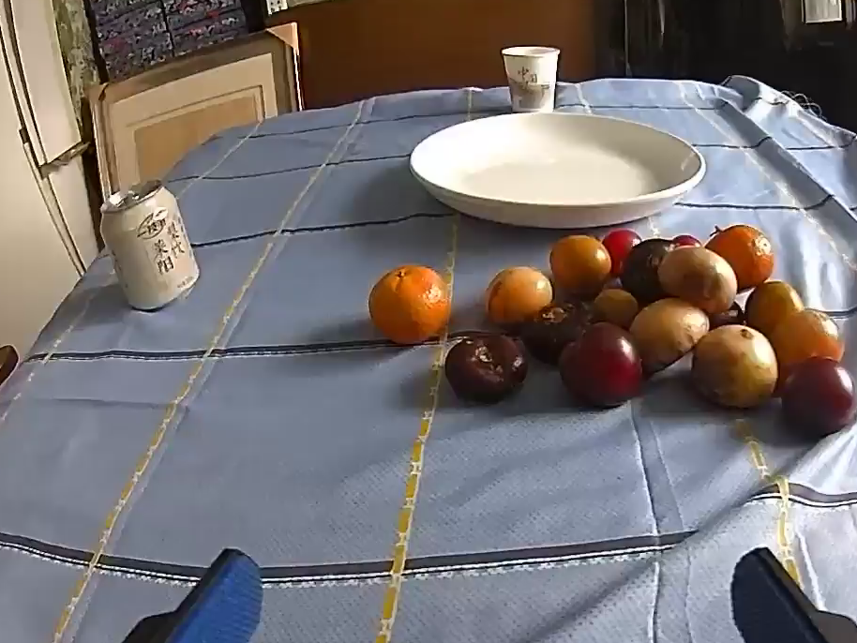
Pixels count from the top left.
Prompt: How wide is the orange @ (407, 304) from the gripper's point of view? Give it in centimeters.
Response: 4.6 cm.

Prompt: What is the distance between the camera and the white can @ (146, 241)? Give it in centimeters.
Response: 35.5 cm.

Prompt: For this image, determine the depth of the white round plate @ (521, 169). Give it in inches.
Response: 20.3 in.

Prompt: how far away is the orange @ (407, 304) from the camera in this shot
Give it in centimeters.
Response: 31.6 cm.

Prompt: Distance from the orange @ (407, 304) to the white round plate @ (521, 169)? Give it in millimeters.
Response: 269 mm.

